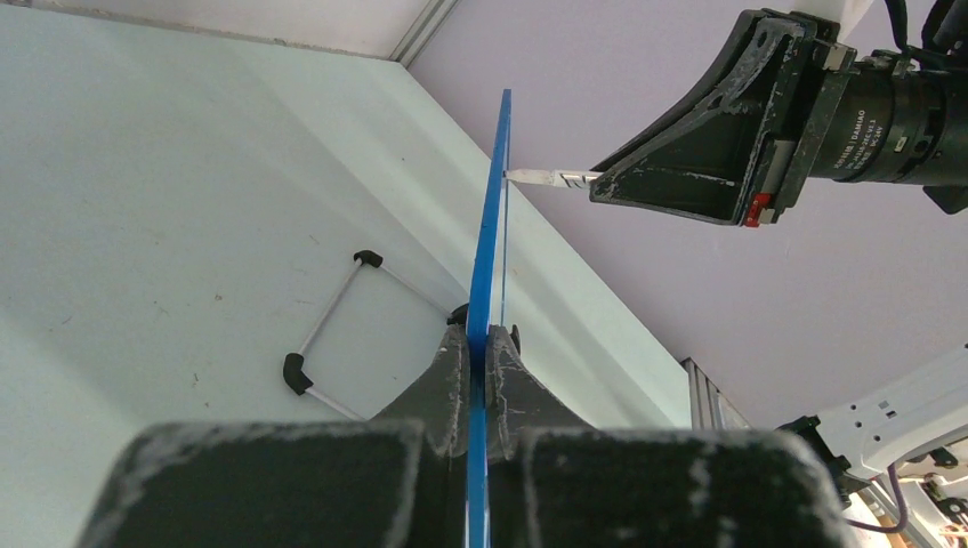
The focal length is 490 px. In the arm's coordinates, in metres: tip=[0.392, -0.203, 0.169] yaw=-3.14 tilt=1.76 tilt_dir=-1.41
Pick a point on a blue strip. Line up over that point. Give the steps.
Blue strip: at (482, 280)
Where the gripper would land: (252, 543)
Error right in the picture ≈ -0.009 m, after correcting for the viewing angle (in raw pixels, the point is right of the landing spot)
Error up in the picture ≈ 0.009 m
Picture right, in the arm's axes = (cos(yaw), sin(yaw)) = (cos(-3.14), sin(-3.14)) = (-1.000, -0.002)
Picture up, in the arm's axes = (-sin(yaw), cos(yaw)) = (0.002, -1.000)
Move = error right × picture right + error up × picture up = -0.009 × (-1.000, -0.002) + 0.009 × (0.002, -1.000) = (0.009, -0.009) m
Goal = tip + move = (0.392, -0.203) + (0.009, -0.009) = (0.401, -0.212) m
Distance to move = √(0.009² + (-0.009)²) = 0.013 m
Lined up before the move (within 0.02 m)? 0.013 < 0.02, so yes
